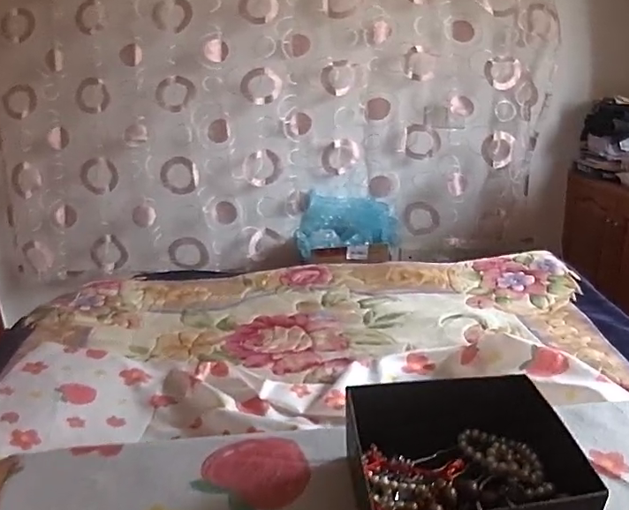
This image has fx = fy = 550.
The point at (428,272) sits 1.5 metres from the camera.
A string stretched from the point at (402,42) to the point at (428,272) would measure 1.1 metres.
Comparing the point at (154,45) with the point at (534,235), the nearer to the camera is the point at (154,45).
